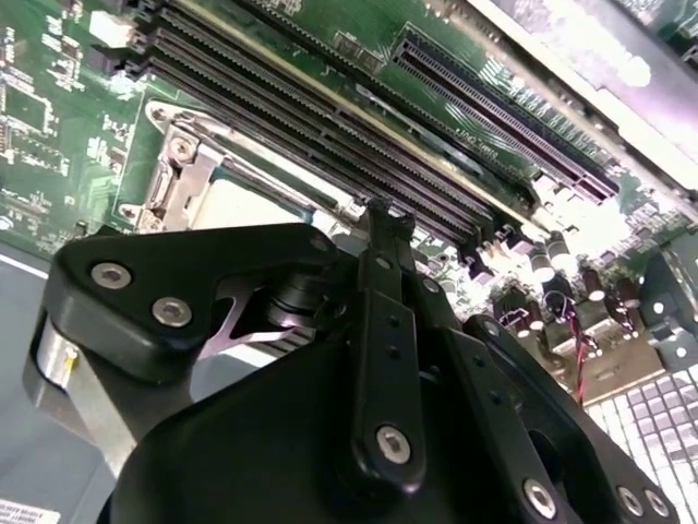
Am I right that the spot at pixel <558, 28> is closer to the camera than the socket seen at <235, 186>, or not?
yep

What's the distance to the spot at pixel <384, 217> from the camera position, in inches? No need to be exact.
6in

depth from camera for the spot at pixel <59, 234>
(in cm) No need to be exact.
21cm

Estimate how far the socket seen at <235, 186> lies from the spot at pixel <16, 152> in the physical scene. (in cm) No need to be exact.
10cm

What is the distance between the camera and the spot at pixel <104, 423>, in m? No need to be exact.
0.07m

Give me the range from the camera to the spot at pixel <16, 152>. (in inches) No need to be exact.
7in

